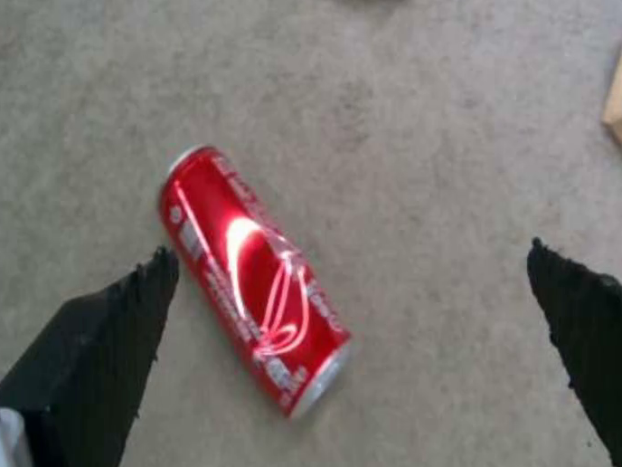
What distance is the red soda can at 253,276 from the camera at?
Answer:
Looks like 0.276 meters.
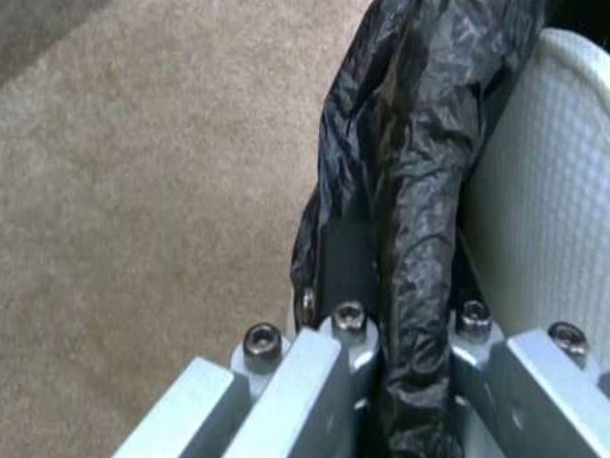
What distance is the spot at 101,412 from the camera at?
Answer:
Looks like 0.361 meters.
